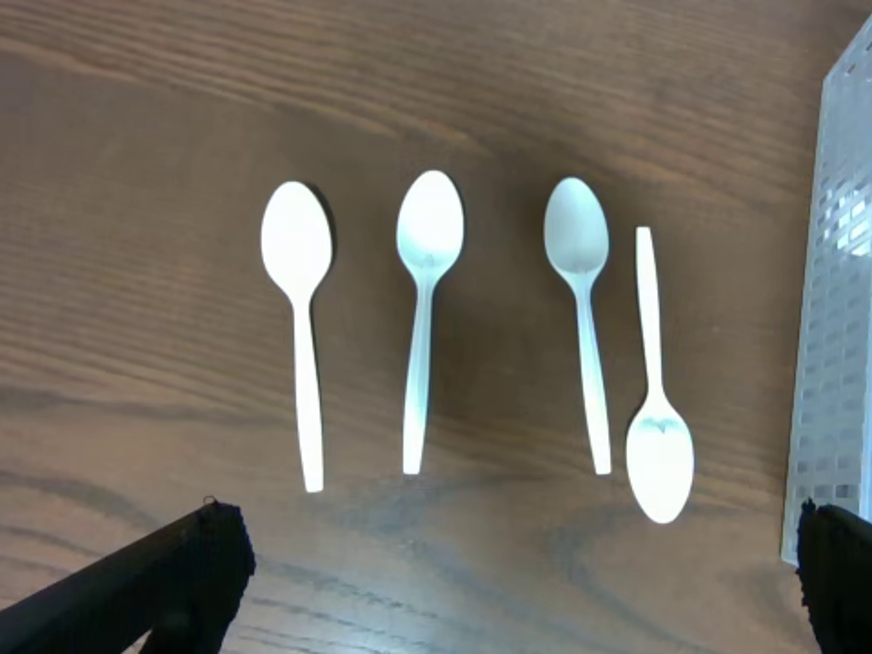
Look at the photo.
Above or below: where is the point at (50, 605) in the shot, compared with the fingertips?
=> Below.
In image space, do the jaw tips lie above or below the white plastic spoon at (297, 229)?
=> Below.
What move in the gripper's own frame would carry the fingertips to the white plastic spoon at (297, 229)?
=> 12.2 cm to the left / 2.3 cm down / 24.7 cm forward.
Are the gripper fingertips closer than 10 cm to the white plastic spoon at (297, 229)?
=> No.
